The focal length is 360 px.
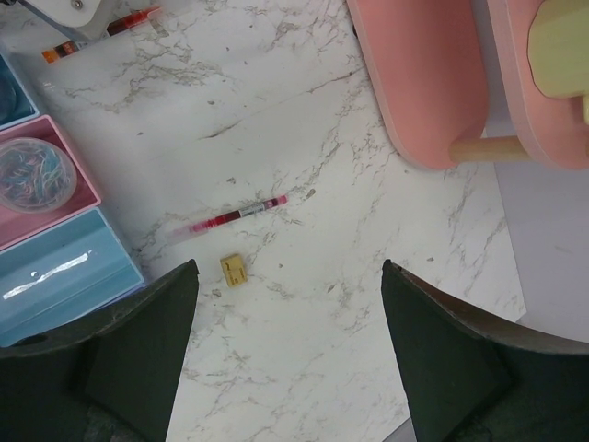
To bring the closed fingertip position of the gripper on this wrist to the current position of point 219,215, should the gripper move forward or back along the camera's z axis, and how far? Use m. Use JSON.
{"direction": "forward", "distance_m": 0.250}

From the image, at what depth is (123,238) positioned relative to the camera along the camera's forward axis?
1.115 ft

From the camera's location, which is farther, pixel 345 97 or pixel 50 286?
pixel 345 97

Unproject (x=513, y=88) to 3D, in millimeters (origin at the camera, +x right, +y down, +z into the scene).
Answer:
(187, -113, 302)

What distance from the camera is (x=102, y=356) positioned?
0.247 ft

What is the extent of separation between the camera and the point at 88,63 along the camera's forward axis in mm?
329

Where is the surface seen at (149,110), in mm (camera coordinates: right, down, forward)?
(-142, -110, 356)

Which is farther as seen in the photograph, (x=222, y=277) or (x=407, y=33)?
(x=407, y=33)

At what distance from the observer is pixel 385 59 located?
0.434m

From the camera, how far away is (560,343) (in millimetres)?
69

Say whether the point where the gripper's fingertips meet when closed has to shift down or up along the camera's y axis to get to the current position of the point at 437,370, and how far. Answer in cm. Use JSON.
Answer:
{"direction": "down", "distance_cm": 1.7}

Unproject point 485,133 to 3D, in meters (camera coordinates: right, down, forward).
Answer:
(0.294, -0.134, 0.545)

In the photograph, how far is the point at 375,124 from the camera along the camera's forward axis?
1.543 feet

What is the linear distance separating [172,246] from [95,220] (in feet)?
0.256

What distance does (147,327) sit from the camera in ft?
0.322

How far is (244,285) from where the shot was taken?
0.422 m

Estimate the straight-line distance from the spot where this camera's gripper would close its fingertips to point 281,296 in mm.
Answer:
305

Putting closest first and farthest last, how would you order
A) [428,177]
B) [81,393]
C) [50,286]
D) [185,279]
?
1. [81,393]
2. [185,279]
3. [50,286]
4. [428,177]

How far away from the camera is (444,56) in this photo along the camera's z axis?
1.545 feet

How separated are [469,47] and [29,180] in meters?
0.536

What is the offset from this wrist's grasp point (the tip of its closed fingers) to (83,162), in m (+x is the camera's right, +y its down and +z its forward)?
(-0.185, -0.074, 0.170)

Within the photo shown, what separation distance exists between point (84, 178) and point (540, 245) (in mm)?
642

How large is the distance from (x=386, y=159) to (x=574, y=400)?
1.492ft

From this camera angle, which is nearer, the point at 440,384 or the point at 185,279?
the point at 440,384

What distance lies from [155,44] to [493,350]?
38.6 cm

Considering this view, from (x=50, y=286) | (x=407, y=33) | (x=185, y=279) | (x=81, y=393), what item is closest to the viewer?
(x=81, y=393)

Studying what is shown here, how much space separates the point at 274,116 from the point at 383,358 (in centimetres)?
37.7
